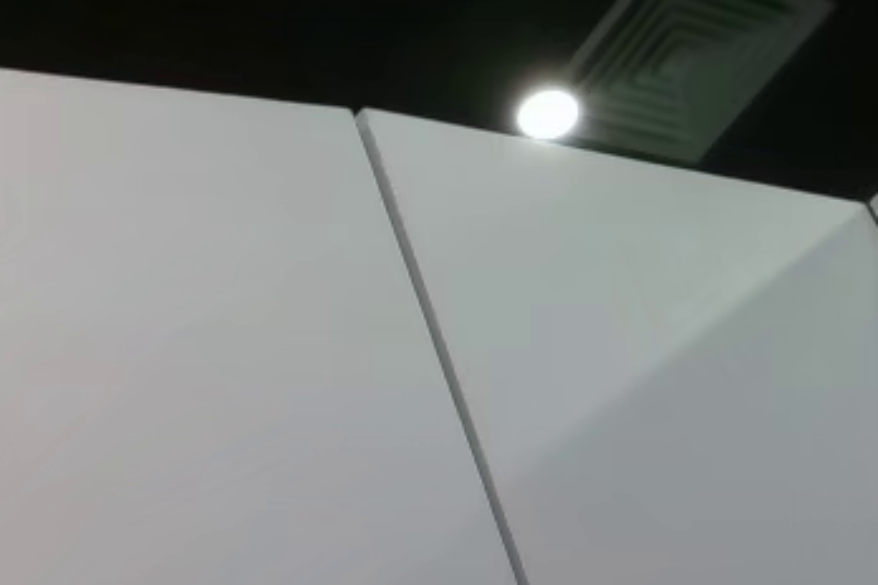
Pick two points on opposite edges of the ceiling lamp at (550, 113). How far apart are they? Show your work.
Actual span ≈ 11.6 cm
Opposite edges: (515, 113), (579, 113)
Apparent span = 579 − 515 = 64 px
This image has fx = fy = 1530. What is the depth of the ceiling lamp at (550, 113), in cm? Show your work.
Distance from the camera = focal length × actual span ÷ apparent span = 1530 × 11.6 ÷ 64 = 277.3 cm
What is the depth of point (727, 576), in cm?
68.8
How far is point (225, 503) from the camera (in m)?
0.569
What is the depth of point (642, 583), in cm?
65.6
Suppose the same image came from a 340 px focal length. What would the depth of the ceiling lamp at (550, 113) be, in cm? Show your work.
Distance from the camera = focal length × actual span ÷ apparent span = 340 × 11.6 ÷ 64 = 61.6 cm
